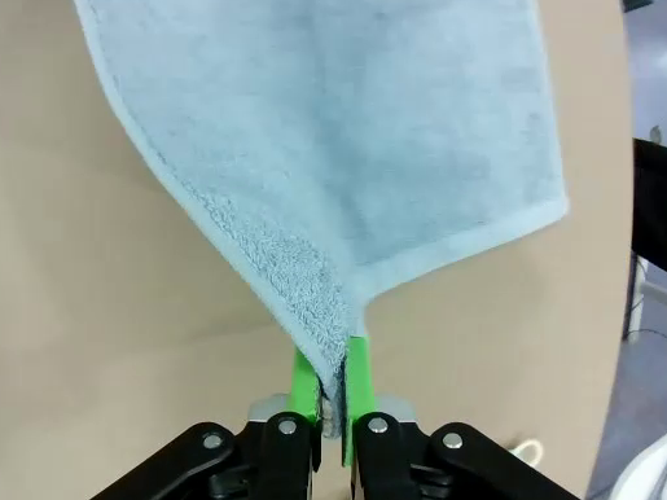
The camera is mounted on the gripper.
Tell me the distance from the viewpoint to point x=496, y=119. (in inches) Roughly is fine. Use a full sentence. From the viewpoint of this photo, point x=496, y=119 is 12 in away.
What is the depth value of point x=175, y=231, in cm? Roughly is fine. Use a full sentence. The estimated depth of point x=175, y=231 from the camera is 26 cm.
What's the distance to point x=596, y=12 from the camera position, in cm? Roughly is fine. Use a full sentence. The distance from the camera to point x=596, y=12 is 30 cm.
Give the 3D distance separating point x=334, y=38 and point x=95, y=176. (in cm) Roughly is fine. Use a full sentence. The estimated distance from point x=95, y=176 to point x=334, y=38 is 16 cm.
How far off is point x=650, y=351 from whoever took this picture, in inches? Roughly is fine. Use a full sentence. From the viewpoint of this photo, point x=650, y=351 is 66 in away.
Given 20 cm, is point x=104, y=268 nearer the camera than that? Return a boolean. false
